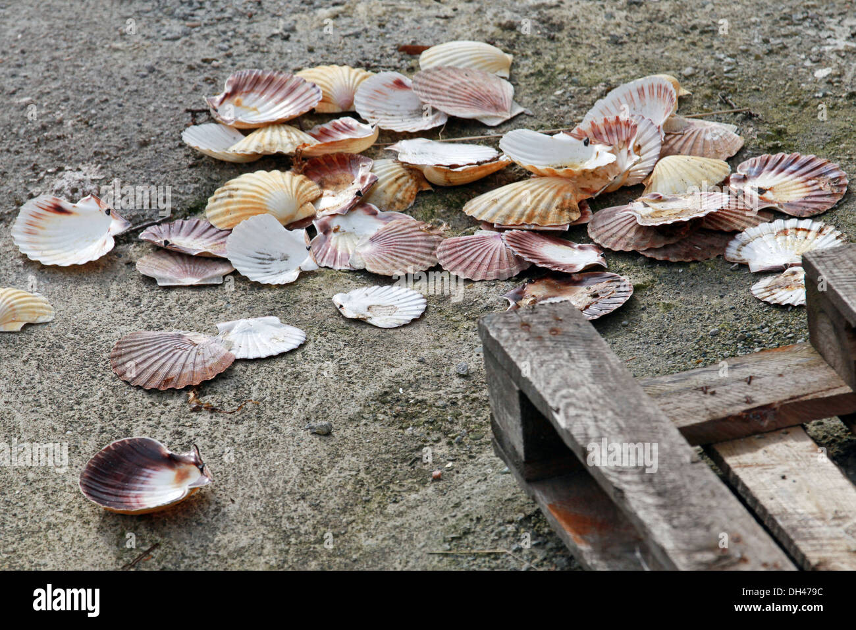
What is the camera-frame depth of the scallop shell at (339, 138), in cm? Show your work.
Edge pixels: (300, 146), (376, 141)
True size across the view ≈ 30.1 cm
Size in the image = √((376 − 300)² + (146 − 141)²) = 76 px
Focal length ≈ 800 px
Depth = focal length × true size ÷ size in the image = 800 × 30.1 ÷ 76 = 316.8 cm
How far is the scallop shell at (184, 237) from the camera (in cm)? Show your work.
Edge pixels: (139, 234), (226, 247)
True size across the view ≈ 31.2 cm
Size in the image = √((226 − 139)² + (247 − 234)²) = 88 px
Depth = focal length × true size ÷ size in the image = 800 × 31.2 ÷ 88 = 283.6 cm
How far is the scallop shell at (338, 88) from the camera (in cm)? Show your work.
Edge pixels: (295, 74), (372, 74)
True size across the view ≈ 32.9 cm
Size in the image = 372 − 295 = 77 px
Depth = focal length × true size ÷ size in the image = 800 × 32.9 ÷ 77 = 341.8 cm
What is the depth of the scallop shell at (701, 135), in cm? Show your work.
Edge pixels: (664, 136), (744, 140)
True size across the view ≈ 30.4 cm
Size in the image = √((744 − 664)² + (140 − 136)²) = 80 px
Depth = focal length × true size ÷ size in the image = 800 × 30.4 ÷ 80 = 304.0 cm
